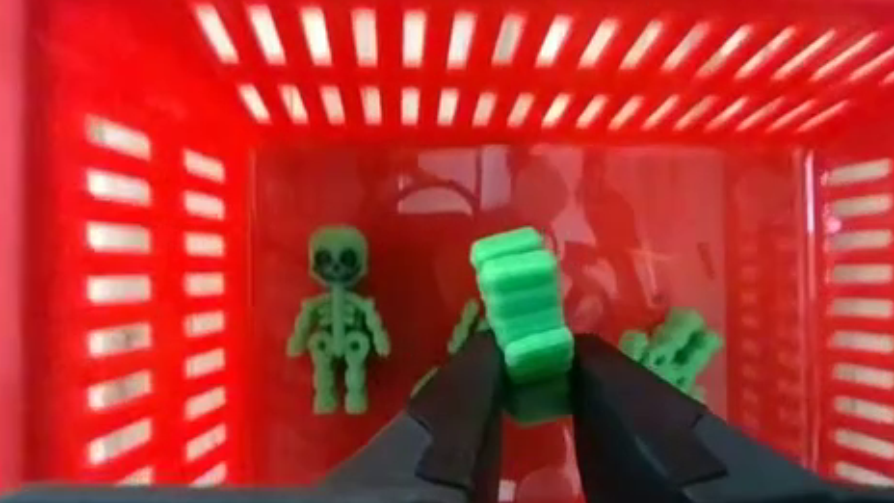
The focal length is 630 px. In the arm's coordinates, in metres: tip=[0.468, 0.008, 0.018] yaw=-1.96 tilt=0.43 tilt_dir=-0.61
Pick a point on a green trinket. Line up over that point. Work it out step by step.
Green trinket: pixel (519, 307)
Spot straight below the gripper: (541, 366)
Offset right in the picture ≈ -0.007 m
Offset up in the picture ≈ 0.010 m
Picture right, in the arm's axes = (cos(yaw), sin(yaw)) = (cos(-1.96), sin(-1.96)) = (-0.379, -0.925)
Picture up, in the arm's axes = (-sin(yaw), cos(yaw)) = (0.925, -0.379)
Move = offset right × picture right + offset up × picture up = -0.007 × (-0.379, -0.925) + 0.010 × (0.925, -0.379) = (0.012, 0.003) m
Target = tip + move = (0.468, 0.008) + (0.012, 0.003) = (0.480, 0.011) m
Distance to move = √(0.012² + 0.003²) = 0.012 m
Lined up to begin with (within 0.02 m)? 0.012 < 0.02, so yes
